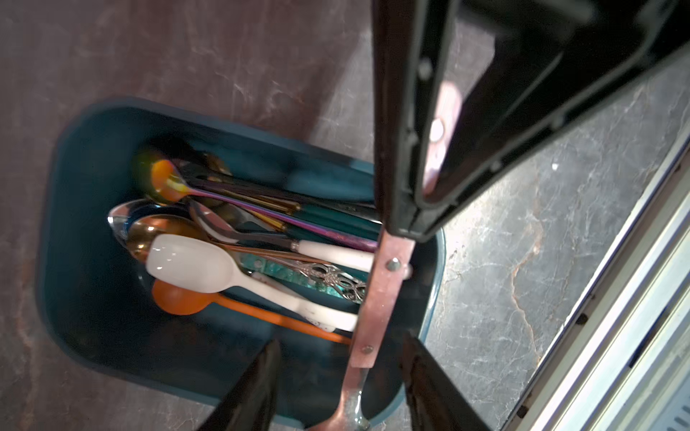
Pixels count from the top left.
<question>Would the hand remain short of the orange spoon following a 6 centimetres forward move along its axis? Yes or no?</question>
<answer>Yes.</answer>
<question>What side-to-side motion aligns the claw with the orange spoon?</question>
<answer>For the orange spoon: 13.5 centimetres left.</answer>
